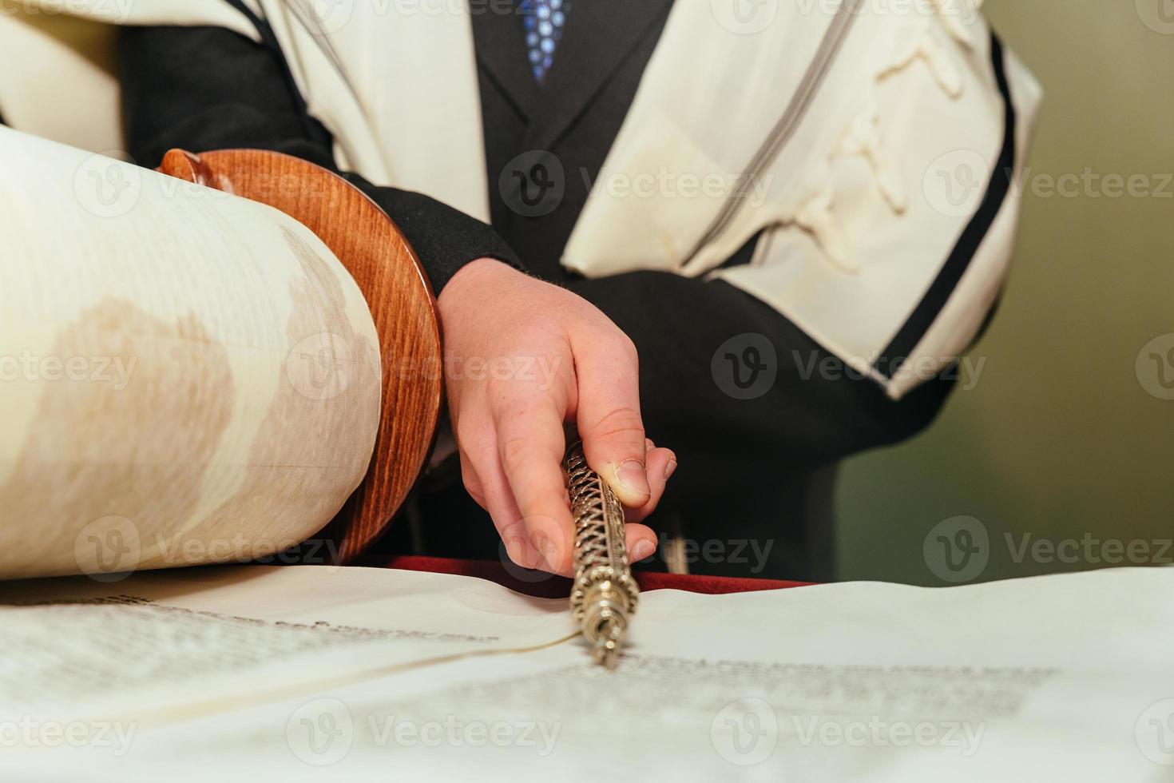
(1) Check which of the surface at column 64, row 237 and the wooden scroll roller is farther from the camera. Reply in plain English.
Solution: Depth comparison of the surface at column 64, row 237 and the wooden scroll roller: the farther is the wooden scroll roller.
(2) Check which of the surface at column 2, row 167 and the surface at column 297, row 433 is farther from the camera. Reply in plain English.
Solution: Depth comparison of the surface at column 2, row 167 and the surface at column 297, row 433: the farther is the surface at column 297, row 433.
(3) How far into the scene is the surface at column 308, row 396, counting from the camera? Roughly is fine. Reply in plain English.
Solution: Relative to the camera, the surface at column 308, row 396 sits at a depth of 520 mm.
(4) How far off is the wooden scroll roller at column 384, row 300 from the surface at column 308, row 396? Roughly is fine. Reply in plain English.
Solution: The 3D distance between the surface at column 308, row 396 and the wooden scroll roller at column 384, row 300 comes to 109 mm.
